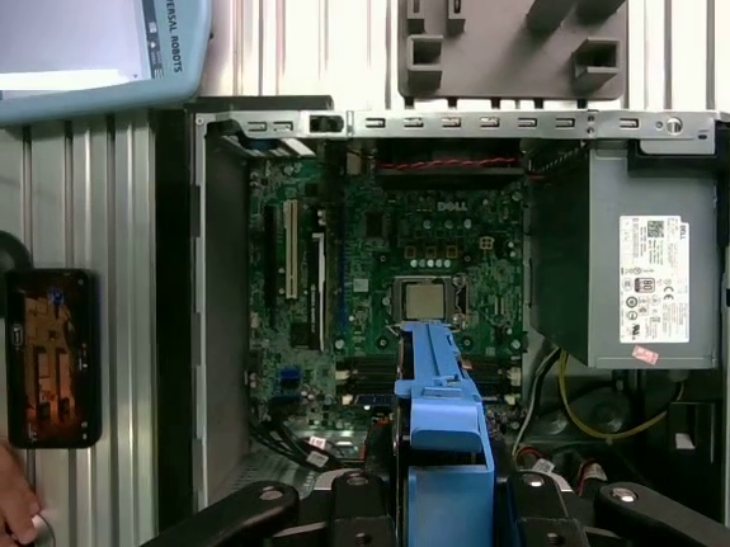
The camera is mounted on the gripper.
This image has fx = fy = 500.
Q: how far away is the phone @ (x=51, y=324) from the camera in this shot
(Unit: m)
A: That's 0.453 metres.
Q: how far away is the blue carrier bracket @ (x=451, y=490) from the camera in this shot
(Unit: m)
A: That's 0.123 metres.
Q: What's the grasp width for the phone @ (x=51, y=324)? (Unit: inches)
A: Looks like 3.3 inches.
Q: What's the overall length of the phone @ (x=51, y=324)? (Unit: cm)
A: Around 16.5 centimetres, longest side.
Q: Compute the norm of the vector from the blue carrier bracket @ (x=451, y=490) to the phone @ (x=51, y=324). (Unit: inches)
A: 18.5 inches or so.
